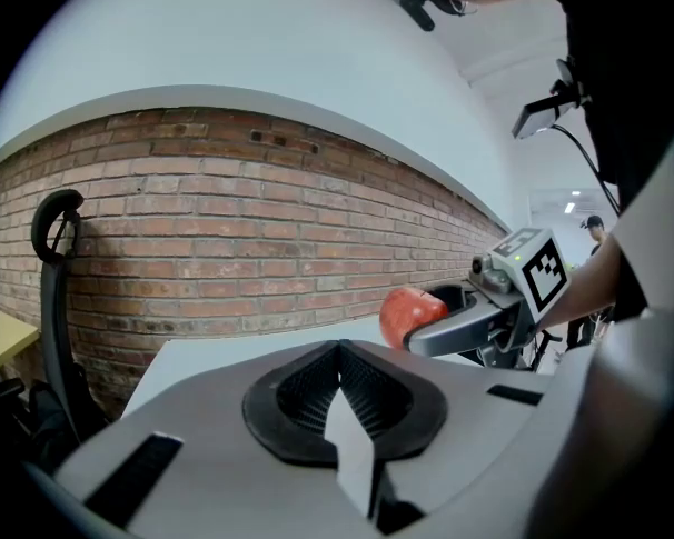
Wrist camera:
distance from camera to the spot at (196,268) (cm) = 39.4
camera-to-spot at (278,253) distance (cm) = 50.0
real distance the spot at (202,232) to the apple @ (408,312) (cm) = 52.2
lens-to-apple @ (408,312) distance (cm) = 15.3
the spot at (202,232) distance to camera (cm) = 39.1
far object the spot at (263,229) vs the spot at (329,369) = spot at (263,229)
